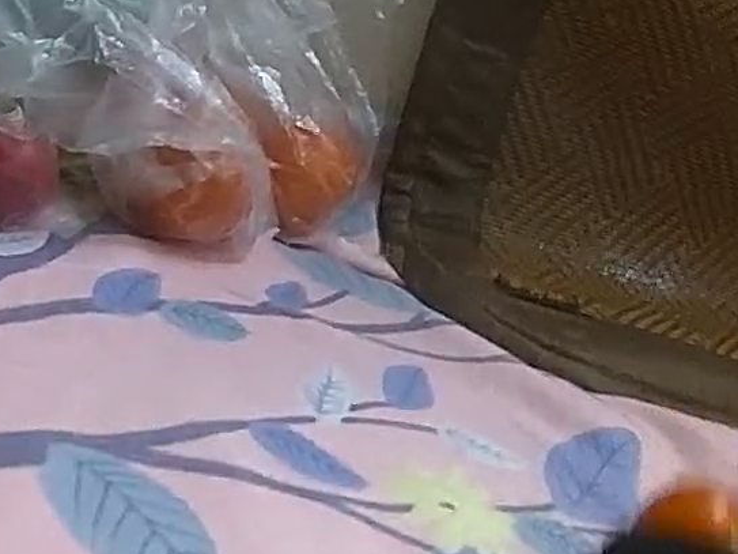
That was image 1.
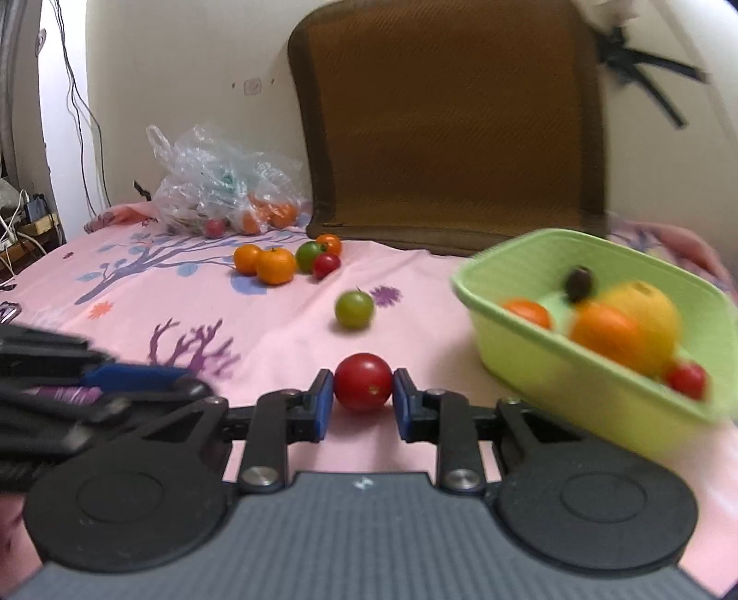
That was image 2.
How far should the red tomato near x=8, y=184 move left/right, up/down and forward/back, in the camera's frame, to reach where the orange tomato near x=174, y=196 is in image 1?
1.7 inches to the right, 0.0 inches down and 0.9 inches forward.
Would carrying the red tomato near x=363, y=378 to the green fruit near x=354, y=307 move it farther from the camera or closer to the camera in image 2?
Farther.
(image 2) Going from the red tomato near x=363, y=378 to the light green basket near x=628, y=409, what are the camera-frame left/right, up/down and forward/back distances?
4.4 inches to the right, 0.6 inches down and 1.1 inches back.
